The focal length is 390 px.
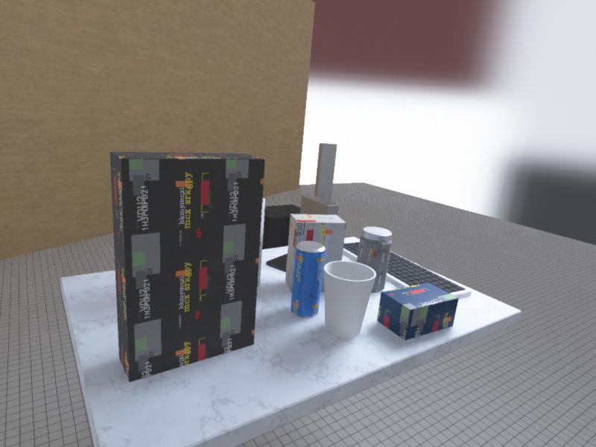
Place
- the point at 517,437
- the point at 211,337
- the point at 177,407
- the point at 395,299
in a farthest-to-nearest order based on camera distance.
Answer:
the point at 517,437 → the point at 395,299 → the point at 211,337 → the point at 177,407

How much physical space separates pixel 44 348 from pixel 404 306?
1724 mm

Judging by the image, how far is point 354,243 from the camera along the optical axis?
3.659 feet

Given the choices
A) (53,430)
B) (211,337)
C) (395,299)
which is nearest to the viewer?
(211,337)

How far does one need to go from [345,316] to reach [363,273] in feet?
0.29

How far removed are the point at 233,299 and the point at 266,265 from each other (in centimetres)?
37.1

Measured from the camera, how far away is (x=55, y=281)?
235.4 centimetres

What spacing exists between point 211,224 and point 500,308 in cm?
64.7

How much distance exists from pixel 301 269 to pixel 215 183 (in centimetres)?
25.2

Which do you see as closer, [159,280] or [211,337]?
[159,280]

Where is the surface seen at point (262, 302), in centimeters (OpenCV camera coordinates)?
(-6.9, 15.3, 76.9)

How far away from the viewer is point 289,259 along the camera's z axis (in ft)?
2.75

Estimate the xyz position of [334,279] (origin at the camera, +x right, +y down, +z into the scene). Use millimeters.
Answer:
(58, 91, 637)

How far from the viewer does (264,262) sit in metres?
0.97

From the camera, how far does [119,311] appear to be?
53.1 centimetres

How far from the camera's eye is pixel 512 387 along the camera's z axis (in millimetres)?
1740

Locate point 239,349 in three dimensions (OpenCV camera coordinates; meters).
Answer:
(-0.091, 0.195, 0.613)

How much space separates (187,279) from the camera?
1.733 feet

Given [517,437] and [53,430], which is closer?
[53,430]

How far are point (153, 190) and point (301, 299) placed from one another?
13.68 inches

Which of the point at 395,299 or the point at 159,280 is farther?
the point at 395,299

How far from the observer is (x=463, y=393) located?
1673 mm

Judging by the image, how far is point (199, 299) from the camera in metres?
0.55
